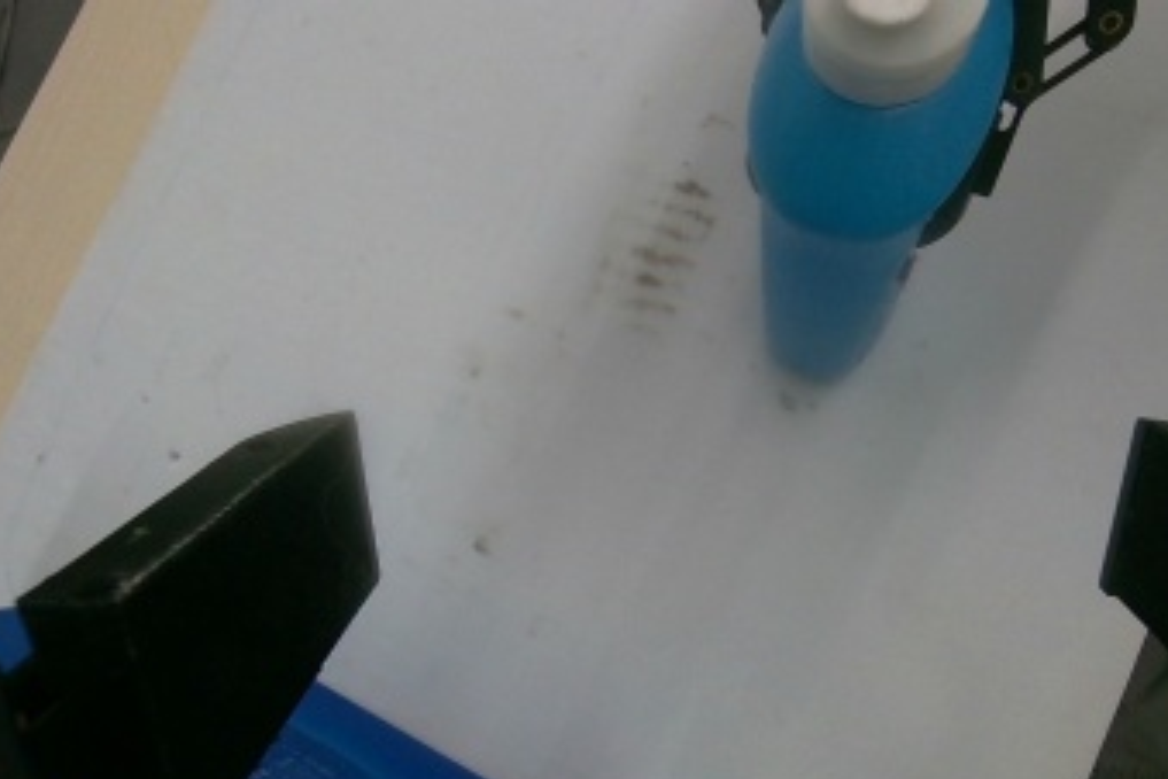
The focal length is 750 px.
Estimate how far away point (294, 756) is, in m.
0.265
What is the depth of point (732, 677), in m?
0.305
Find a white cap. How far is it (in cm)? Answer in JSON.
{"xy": [887, 46], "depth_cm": 13.0}
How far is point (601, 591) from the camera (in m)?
0.315
